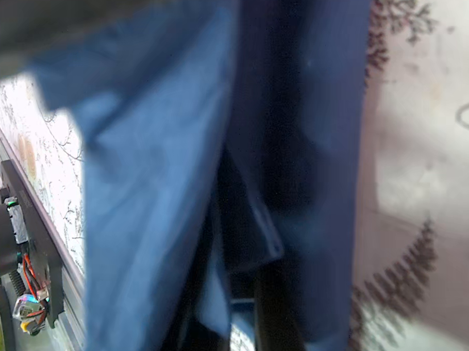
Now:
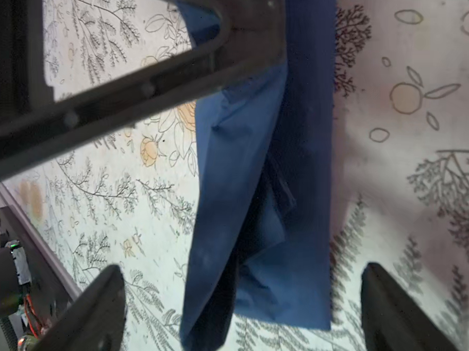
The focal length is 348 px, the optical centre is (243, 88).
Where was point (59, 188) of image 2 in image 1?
[47, 147]
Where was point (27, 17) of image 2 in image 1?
moved
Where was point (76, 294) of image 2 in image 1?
[68, 261]
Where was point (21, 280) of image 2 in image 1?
[19, 239]
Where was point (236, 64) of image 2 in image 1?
moved
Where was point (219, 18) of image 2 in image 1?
moved
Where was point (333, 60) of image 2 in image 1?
out of view
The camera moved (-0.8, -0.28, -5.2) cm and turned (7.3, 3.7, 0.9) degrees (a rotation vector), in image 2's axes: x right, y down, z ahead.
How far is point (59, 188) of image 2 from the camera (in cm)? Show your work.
Same point in image 1: (47, 147)
Lens distortion: small, but non-square pixels can throw off triangulation
Depth by eye ≈ 31.1 cm
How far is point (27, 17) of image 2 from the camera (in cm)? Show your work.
Same point in image 1: it moved, so can't triangulate
Depth by eye ≈ 8.0 cm
